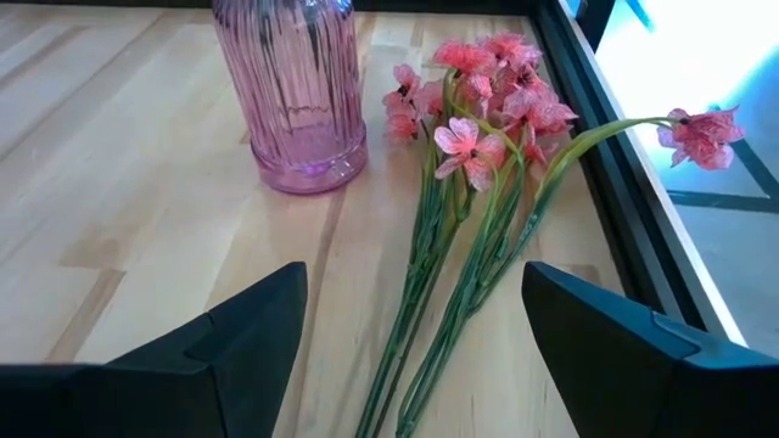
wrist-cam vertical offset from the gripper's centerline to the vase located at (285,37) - 6.7 cm up
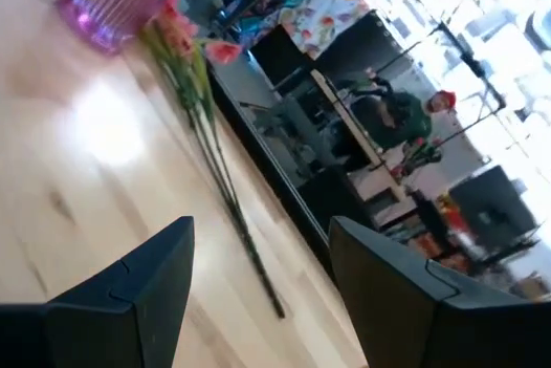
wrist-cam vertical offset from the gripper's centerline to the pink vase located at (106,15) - 8.0 cm up
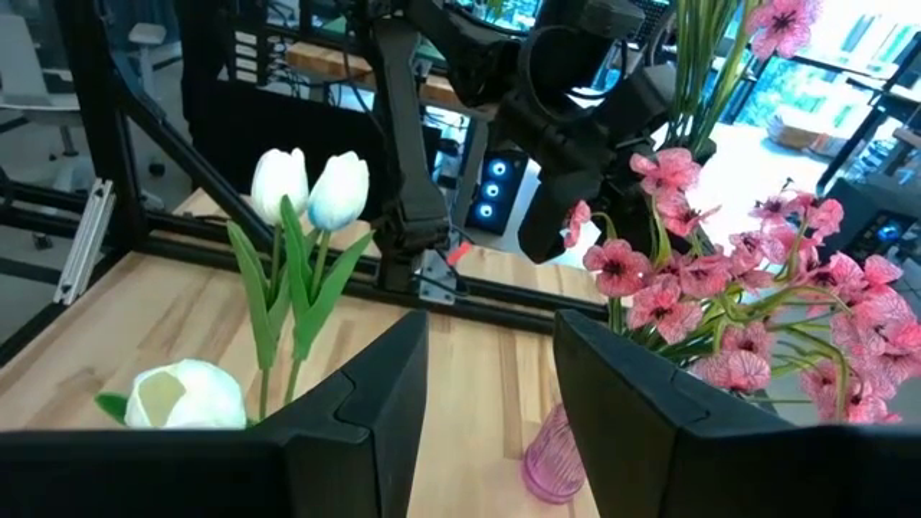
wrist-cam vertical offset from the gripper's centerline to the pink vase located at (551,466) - 29.8 cm down
